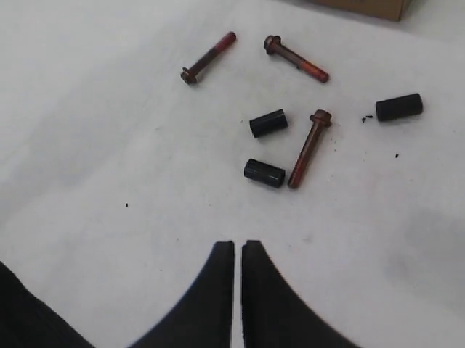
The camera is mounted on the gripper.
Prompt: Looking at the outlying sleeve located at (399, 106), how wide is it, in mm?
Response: 18 mm

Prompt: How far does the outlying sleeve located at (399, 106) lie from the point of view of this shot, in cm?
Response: 29.4 cm

